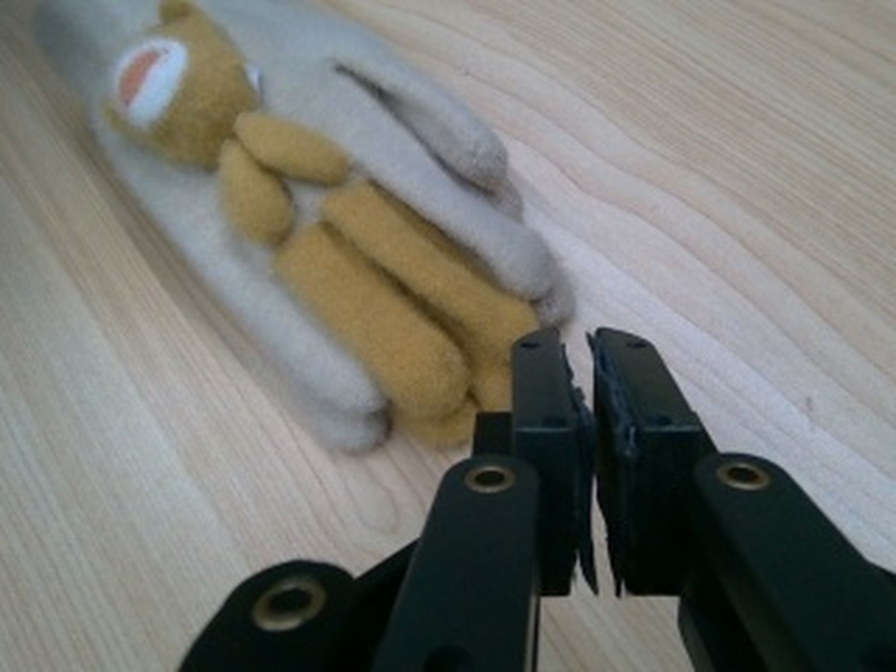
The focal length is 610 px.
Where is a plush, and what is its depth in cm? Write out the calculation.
Pixel: (315, 172)
Edge pixels: (193, 267), (430, 85)
Size in pixels = sqrt((430 - 193)**2 + (267 - 85)**2) = 299 px
Physical size ~ 8.5 cm
Depth = focal length * physical size / size in pixels = 610 * 8.5 / 299 = 17.3 cm
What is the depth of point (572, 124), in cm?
21.4
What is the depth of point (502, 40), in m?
0.233
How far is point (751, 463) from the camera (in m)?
0.072
